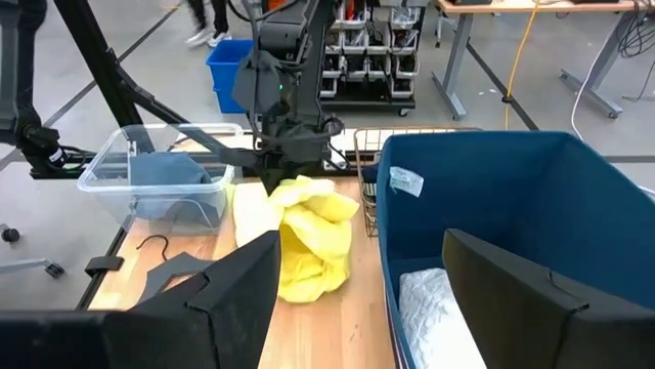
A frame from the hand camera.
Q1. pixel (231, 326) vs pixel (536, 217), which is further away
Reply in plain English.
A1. Pixel (536, 217), it's more distant.

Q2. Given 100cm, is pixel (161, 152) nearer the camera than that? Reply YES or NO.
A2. YES

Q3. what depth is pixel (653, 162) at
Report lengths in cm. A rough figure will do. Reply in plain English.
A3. I'd estimate 205cm.

